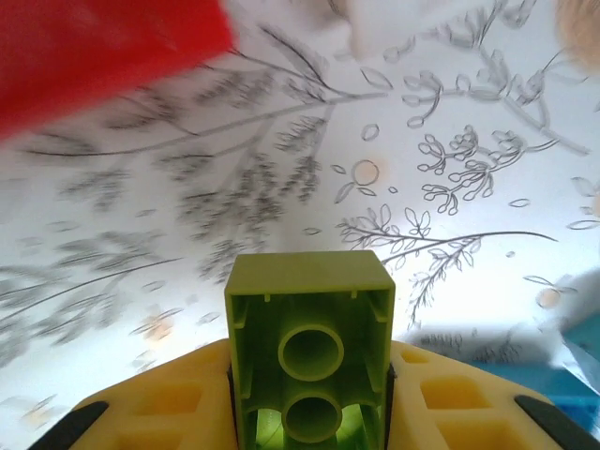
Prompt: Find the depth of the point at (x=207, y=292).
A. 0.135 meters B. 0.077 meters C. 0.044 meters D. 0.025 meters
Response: A

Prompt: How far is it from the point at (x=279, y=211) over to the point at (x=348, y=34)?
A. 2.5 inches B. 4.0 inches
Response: A

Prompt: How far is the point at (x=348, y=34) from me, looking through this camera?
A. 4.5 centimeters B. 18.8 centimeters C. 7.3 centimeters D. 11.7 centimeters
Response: D

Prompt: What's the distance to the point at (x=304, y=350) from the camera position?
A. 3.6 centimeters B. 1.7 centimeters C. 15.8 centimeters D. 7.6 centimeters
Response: D

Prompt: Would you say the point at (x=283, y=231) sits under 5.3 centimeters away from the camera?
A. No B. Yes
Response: A

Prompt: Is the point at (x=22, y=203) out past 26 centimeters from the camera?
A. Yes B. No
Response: B

